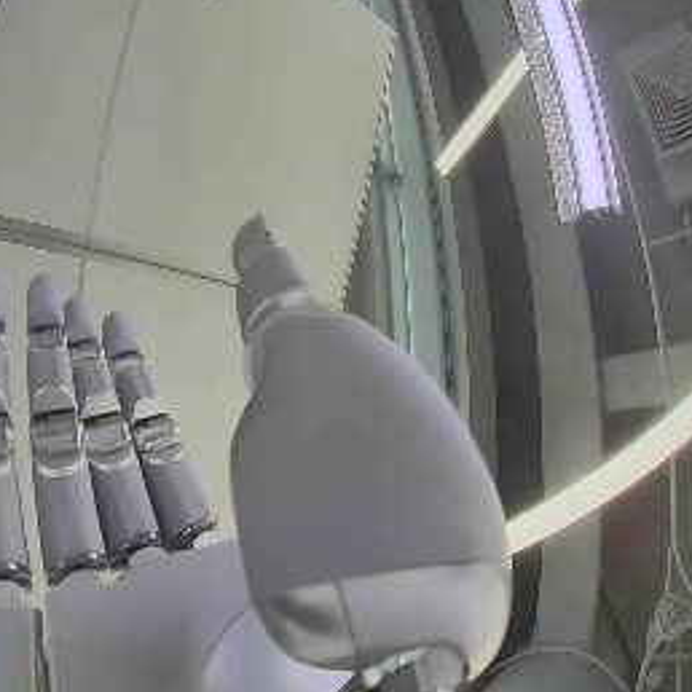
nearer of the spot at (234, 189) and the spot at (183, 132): the spot at (183, 132)
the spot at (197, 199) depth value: 85 cm
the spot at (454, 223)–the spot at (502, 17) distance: 104 cm
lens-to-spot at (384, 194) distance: 226 cm
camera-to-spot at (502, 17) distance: 176 cm
